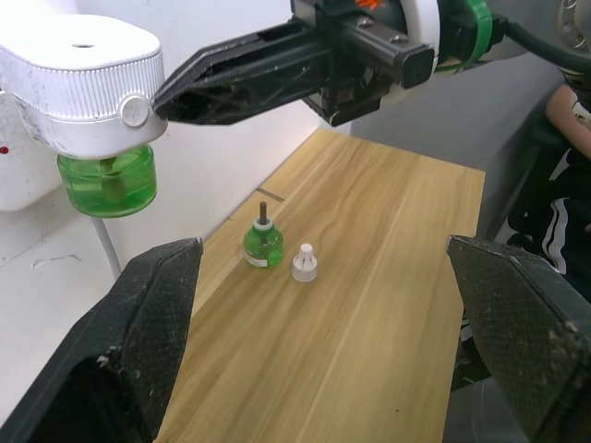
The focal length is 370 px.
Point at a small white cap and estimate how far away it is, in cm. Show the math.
Location: (303, 262)
Endpoints: (292, 263), (317, 263)
Size in pixels = 317 - 292 = 25 px
Real size ≈ 2.7 cm
Distance from the camera = focal length · real size / size in pixels = 370 · 2.7 / 25 = 40.0 cm
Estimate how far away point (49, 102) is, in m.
0.13
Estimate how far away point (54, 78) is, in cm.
12.2
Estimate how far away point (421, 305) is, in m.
0.39
